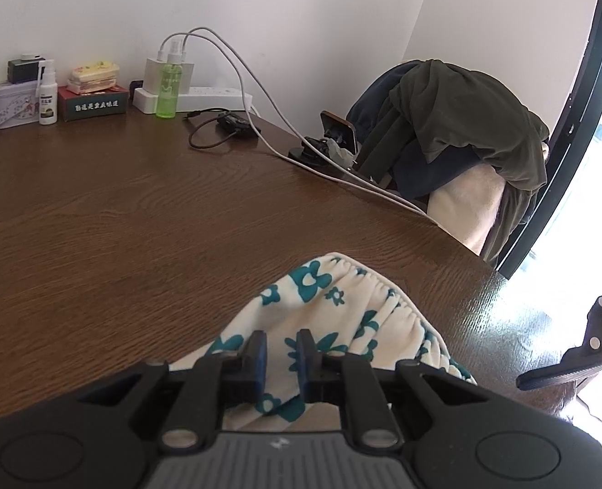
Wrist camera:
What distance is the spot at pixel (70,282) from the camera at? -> about 18.5 cm
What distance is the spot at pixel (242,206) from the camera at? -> about 32.3 cm
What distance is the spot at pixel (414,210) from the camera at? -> about 42.9 cm
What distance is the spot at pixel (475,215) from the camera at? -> about 66.5 cm
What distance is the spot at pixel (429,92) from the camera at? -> about 64.3 cm
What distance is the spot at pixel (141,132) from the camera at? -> about 40.7 cm
